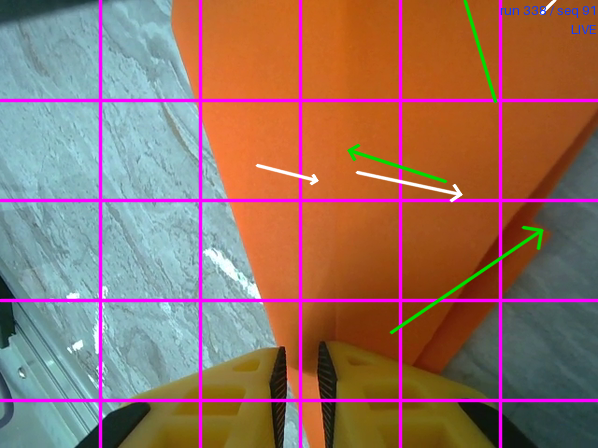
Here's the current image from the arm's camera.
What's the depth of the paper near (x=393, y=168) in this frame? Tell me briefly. About 7.0 cm.
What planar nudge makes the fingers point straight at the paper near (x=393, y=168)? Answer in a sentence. Shift 1.7 cm to the right and 5.2 cm up.
